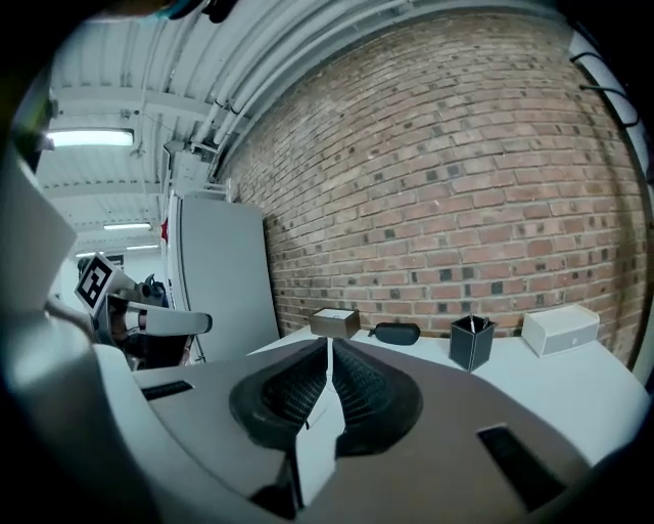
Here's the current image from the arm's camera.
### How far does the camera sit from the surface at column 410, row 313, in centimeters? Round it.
55 centimeters

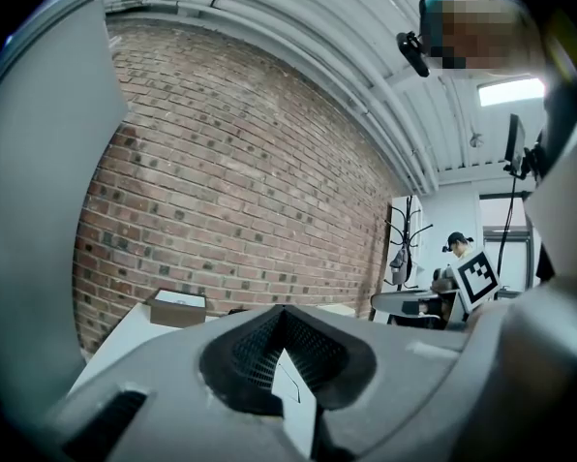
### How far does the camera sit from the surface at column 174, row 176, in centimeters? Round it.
49 centimeters

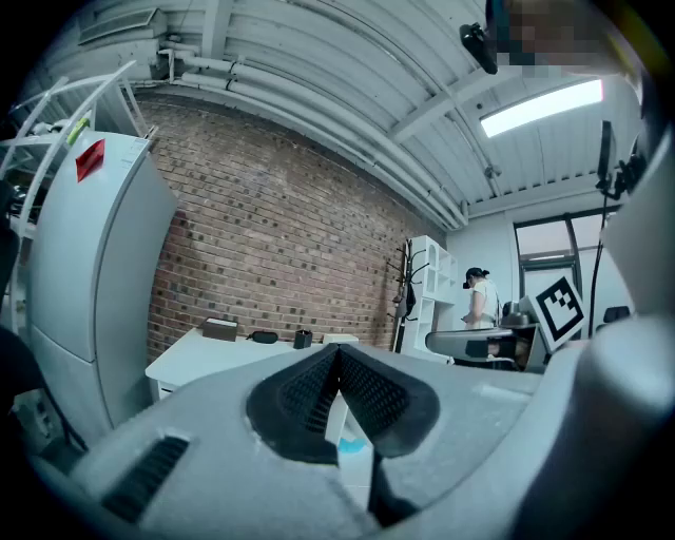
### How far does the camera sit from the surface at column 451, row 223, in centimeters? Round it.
229 centimeters

